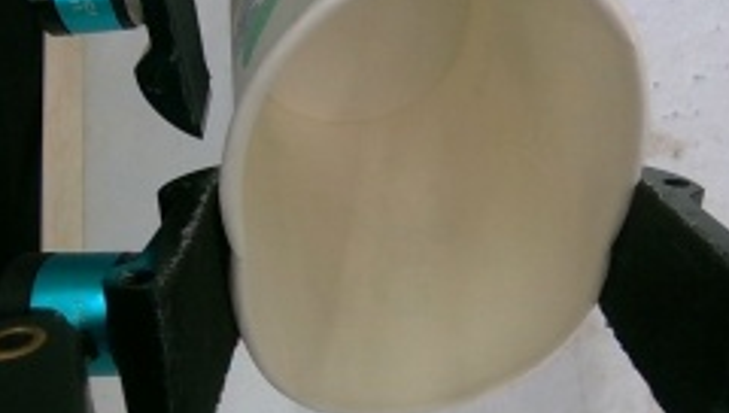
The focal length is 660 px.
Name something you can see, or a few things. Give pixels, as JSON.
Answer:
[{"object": "white flower-printed paper cup", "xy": [426, 171]}]

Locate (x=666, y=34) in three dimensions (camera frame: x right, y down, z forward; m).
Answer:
(0.101, -0.057, 0.224)

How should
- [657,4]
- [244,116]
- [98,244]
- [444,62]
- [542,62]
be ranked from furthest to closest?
[657,4] → [98,244] → [444,62] → [542,62] → [244,116]

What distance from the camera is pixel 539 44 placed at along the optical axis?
10.3cm

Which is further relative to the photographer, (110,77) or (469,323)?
(110,77)

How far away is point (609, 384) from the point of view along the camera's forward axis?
7.54 inches

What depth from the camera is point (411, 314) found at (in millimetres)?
108

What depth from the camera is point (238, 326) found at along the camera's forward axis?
92 millimetres

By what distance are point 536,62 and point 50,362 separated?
82 mm

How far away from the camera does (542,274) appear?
0.350 feet

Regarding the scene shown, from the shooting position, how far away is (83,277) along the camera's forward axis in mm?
80

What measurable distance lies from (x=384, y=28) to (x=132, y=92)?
10.4 cm

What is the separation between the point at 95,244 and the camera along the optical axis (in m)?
0.192

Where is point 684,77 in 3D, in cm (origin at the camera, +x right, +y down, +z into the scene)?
(10.6, -4.3, 22.0)

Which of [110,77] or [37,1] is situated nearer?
[37,1]

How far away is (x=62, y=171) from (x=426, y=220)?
12.7cm

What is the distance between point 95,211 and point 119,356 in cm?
13.3

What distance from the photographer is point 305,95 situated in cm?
14.5
